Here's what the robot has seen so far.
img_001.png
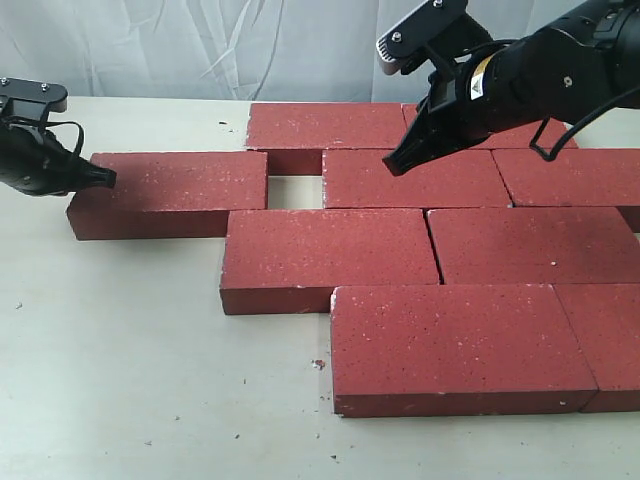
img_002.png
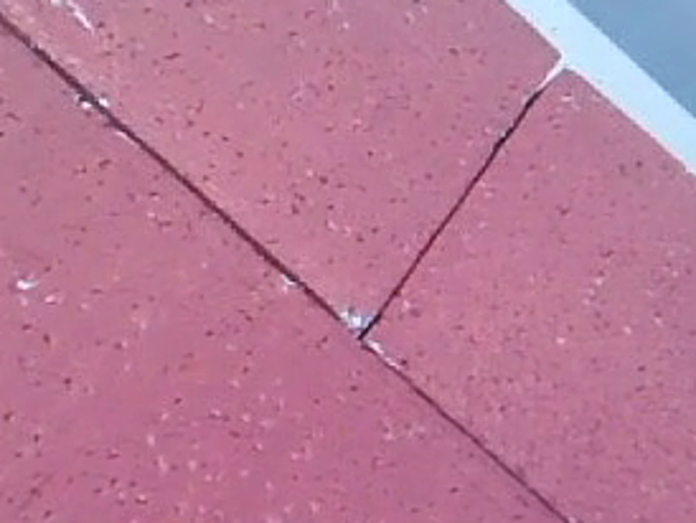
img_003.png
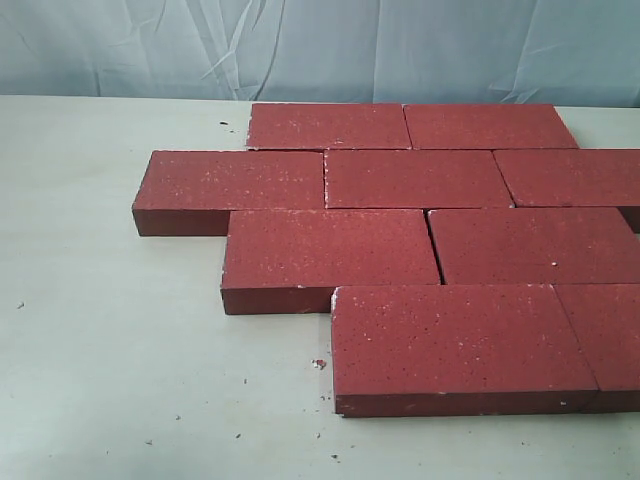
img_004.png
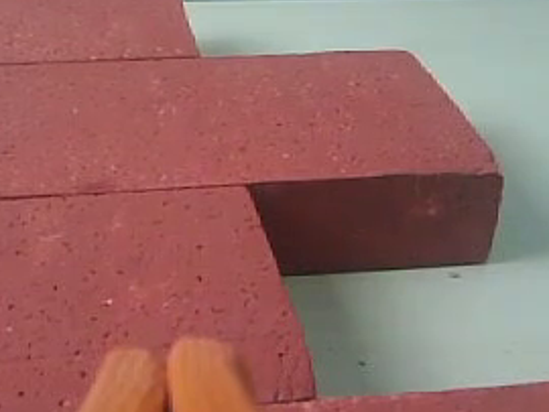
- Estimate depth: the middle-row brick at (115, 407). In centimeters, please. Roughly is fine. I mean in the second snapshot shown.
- 26 cm
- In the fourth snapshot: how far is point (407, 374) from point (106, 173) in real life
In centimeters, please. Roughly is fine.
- 14 cm
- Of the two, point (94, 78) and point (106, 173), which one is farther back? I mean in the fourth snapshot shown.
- Point (94, 78)
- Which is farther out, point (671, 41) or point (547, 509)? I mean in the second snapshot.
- Point (671, 41)
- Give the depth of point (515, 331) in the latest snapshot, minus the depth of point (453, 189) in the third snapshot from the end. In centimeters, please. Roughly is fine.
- 10 cm
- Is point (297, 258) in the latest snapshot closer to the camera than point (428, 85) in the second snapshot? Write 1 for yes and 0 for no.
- 0
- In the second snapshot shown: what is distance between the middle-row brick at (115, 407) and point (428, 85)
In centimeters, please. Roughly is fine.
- 13 cm
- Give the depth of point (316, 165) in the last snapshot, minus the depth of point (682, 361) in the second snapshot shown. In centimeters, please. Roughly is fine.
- 8 cm
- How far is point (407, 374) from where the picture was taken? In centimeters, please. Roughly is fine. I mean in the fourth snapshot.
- 40 cm
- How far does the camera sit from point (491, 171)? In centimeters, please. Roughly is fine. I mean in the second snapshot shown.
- 34 cm
